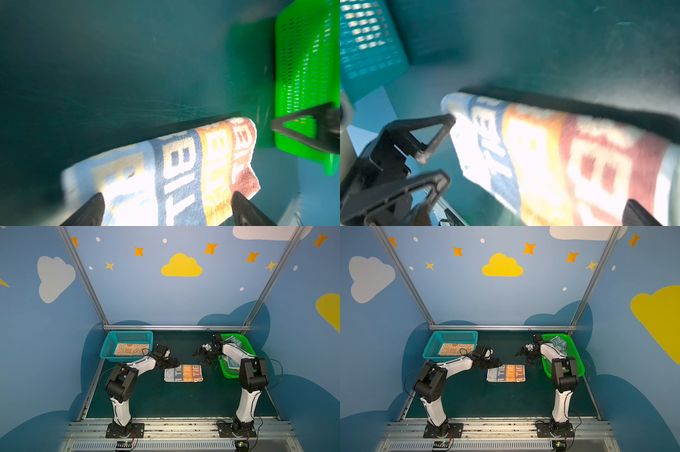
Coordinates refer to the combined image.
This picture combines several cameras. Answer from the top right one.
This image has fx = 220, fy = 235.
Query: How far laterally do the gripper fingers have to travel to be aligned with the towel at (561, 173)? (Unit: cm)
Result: 3.2 centimetres to the right
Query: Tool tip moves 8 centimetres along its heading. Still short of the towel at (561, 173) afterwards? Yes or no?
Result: No
